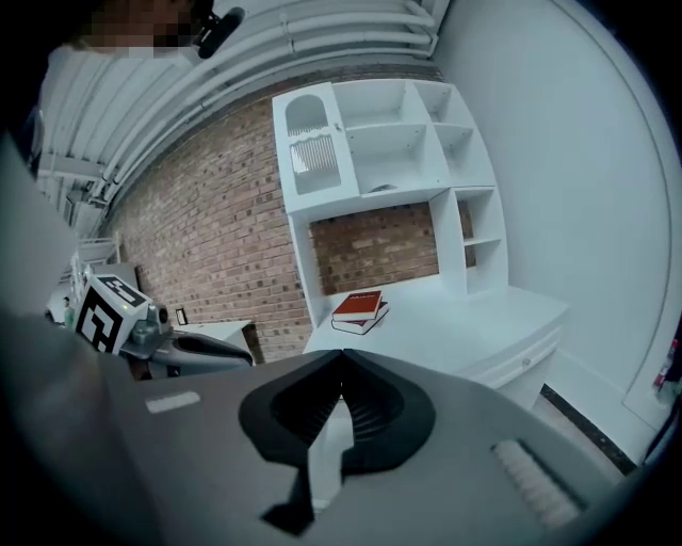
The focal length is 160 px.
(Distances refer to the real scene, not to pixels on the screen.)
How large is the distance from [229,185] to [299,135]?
2.272 ft

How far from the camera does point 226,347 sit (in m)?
0.152

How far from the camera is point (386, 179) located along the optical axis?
0.802 m

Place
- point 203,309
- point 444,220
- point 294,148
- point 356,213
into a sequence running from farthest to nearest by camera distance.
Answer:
point 203,309 > point 356,213 > point 444,220 > point 294,148

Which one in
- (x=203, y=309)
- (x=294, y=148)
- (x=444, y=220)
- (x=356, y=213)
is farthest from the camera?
(x=203, y=309)

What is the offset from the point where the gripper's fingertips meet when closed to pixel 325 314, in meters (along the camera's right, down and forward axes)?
(-0.091, 0.172, 0.703)

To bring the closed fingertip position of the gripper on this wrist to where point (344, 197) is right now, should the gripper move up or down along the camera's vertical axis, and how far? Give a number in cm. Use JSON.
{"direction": "up", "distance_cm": 33.0}

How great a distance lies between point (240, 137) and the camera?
33.17 inches

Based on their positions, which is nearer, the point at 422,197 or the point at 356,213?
the point at 422,197

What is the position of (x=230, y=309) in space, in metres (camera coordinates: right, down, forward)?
(-0.828, 0.287, 1.015)

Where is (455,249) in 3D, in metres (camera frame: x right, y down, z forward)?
(0.507, -0.098, 0.651)

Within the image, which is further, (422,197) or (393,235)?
(393,235)

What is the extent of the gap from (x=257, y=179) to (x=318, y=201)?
631 millimetres

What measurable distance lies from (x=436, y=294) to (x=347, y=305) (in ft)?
1.531

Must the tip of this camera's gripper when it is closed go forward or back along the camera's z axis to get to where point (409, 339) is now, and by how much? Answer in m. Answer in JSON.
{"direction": "forward", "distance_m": 0.365}

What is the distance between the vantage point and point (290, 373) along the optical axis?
0.068m

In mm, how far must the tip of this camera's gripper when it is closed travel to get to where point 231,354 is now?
130

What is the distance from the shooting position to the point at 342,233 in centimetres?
91.5

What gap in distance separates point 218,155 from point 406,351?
63.85 inches

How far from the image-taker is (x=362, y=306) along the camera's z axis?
0.629 metres

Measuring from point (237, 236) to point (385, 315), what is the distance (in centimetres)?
101.8

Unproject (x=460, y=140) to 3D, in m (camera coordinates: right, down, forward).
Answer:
(0.635, -0.712, 0.621)

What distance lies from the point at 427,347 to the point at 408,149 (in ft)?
3.179

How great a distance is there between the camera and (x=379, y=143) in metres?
0.679

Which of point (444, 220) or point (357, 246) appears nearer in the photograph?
point (444, 220)

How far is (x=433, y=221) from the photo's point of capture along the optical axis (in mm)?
802

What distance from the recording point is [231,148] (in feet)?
2.810
